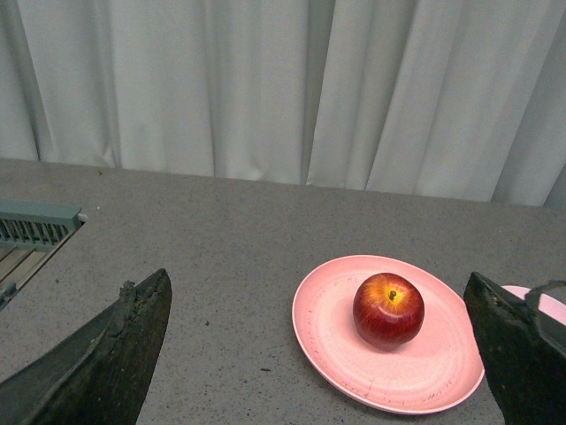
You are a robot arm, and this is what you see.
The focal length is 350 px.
Input: To reach the apple, what x, y, z offset in centimeters should be added to the fingertip position? Axes are the camera's: x right, y down, z forward.
Output: 10.4, 8.1, 28.2
